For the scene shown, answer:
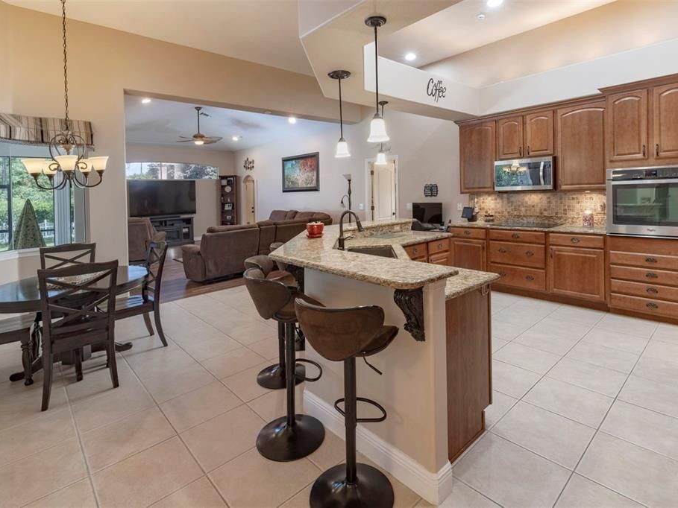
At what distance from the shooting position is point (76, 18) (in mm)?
4275

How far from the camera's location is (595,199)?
4.62 meters

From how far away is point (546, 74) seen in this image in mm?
4611

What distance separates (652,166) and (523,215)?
176 centimetres

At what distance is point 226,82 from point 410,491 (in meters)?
5.37

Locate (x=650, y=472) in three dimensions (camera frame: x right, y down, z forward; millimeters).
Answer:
(1484, 1042, 1750)

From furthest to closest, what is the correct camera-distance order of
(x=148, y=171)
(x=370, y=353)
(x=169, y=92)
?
(x=148, y=171)
(x=169, y=92)
(x=370, y=353)

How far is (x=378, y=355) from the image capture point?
6.13 feet

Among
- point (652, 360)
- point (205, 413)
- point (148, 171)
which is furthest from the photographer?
point (148, 171)

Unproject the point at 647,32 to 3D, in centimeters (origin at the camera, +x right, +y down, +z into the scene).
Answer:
(343, -246, 409)

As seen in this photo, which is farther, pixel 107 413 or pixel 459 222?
pixel 459 222

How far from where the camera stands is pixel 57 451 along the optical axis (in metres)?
2.14

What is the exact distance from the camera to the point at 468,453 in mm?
1952

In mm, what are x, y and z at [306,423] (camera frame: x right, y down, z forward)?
(-187, 990, 2237)

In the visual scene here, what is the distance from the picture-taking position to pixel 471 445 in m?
2.00

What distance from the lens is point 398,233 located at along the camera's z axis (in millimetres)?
4624

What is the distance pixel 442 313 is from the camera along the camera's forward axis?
1615 millimetres

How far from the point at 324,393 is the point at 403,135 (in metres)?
5.62

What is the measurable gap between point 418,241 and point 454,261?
157cm

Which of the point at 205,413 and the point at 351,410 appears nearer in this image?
the point at 351,410

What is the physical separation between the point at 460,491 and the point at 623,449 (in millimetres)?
953

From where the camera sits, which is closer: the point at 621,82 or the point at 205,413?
the point at 205,413

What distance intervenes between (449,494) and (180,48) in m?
5.54
